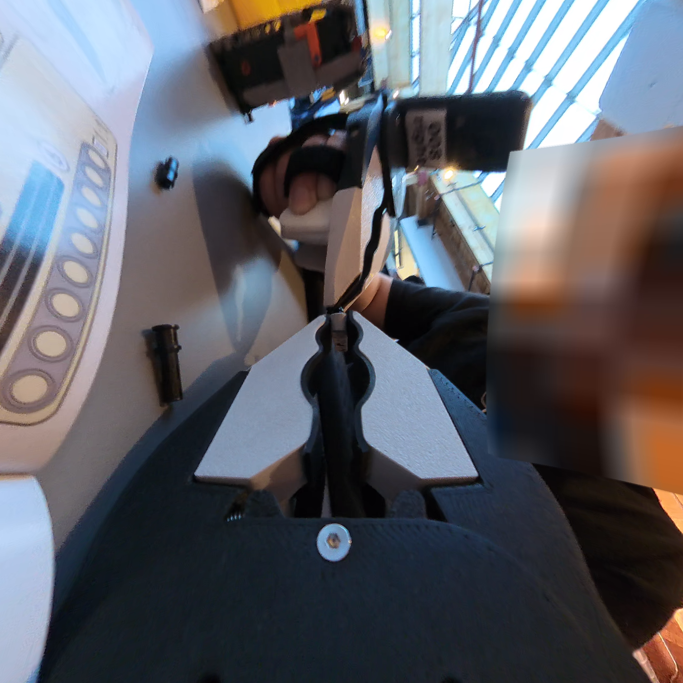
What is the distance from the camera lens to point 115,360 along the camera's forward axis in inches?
2.99

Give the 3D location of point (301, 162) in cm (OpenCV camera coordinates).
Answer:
(-2.3, -10.3, 16.7)

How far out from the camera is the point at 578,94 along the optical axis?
3999mm

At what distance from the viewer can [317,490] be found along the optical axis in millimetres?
204

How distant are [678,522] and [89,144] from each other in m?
4.92

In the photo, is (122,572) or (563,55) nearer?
(122,572)

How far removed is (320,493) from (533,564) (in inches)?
7.06

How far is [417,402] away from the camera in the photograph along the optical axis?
8.3 cm

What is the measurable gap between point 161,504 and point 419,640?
2.06 inches

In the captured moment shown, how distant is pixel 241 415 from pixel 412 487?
0.155 ft

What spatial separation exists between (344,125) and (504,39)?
7.31m

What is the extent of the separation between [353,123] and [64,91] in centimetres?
13.0

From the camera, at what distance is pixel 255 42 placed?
220 millimetres

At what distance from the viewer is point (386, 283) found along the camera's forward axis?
1.563 feet

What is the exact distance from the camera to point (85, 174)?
0.07m

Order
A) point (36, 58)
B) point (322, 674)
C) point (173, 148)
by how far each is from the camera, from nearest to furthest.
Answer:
point (322, 674), point (36, 58), point (173, 148)

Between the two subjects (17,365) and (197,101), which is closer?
(17,365)

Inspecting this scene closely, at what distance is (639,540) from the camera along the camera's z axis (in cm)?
28.5

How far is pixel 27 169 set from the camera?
58 mm

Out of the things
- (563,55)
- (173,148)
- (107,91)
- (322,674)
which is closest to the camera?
(322,674)

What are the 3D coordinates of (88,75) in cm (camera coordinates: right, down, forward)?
(-7.6, -8.1, 8.8)

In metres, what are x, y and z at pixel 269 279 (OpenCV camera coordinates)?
(-0.055, -0.048, 0.224)
